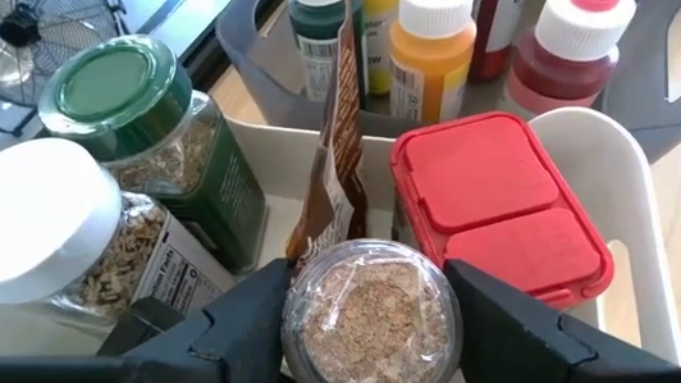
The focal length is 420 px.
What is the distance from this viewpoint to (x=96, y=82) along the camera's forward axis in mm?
132

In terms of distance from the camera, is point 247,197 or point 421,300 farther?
point 247,197

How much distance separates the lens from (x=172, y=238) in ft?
0.44

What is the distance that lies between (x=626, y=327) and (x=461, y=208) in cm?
11.2

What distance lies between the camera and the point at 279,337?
3.48 inches

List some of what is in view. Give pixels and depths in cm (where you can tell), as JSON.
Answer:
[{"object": "white bin", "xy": [631, 214], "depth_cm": 11.9}, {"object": "clear-lidded spice jar", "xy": [370, 323]}, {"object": "brown packet", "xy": [337, 163]}, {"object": "red-lidded jar", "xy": [497, 201]}]

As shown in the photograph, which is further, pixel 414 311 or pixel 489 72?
pixel 489 72

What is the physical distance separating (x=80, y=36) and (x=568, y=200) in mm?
1678

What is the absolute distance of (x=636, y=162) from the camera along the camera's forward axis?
4.63 inches

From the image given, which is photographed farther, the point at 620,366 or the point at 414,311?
the point at 414,311

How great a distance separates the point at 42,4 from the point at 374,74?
1.57 metres

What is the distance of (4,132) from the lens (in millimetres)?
1371

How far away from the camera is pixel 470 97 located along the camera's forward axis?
24.0 cm

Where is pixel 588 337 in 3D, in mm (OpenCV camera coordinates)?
(39, 23, 66)

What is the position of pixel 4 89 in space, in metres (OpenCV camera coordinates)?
(-1.151, -0.351, 1.379)

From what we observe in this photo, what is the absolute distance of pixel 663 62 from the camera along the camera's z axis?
230 mm

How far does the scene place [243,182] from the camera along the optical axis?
0.18 meters

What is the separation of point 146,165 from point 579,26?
0.15 meters
